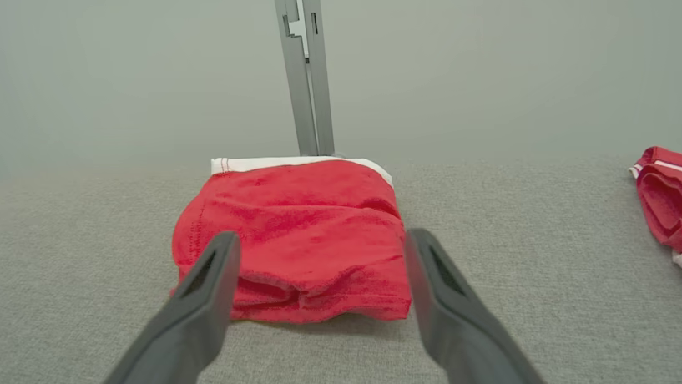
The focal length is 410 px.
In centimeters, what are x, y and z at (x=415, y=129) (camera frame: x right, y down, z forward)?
(14.1, -11.8, 80.7)

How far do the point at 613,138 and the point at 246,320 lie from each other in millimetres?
758

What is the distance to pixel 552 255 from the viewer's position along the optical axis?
299mm

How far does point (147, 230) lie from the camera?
37.2 cm

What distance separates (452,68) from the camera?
74.6 cm

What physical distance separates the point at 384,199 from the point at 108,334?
0.219 meters

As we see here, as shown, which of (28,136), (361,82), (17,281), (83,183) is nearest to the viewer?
(17,281)

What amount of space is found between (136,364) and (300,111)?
0.784 metres

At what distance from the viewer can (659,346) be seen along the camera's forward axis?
22.8cm

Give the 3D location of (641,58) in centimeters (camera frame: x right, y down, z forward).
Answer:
(48.1, -21.4, 69.6)

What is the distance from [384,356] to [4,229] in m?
0.433

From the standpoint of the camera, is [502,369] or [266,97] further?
[266,97]

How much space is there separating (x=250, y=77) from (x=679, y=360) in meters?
0.751

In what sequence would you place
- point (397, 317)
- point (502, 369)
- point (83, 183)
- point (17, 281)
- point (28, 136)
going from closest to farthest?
point (502, 369)
point (397, 317)
point (17, 281)
point (83, 183)
point (28, 136)

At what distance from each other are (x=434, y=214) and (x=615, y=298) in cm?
13.8

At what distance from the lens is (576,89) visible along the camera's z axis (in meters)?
0.733

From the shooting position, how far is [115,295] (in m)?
0.296

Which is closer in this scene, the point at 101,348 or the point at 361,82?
the point at 101,348

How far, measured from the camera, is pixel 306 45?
0.762m

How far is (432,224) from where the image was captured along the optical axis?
0.343 meters

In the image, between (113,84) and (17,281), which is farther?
(113,84)

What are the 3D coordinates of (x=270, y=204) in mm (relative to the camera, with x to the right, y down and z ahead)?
(-54, 10, 311)

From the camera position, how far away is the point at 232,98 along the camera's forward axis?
831 mm
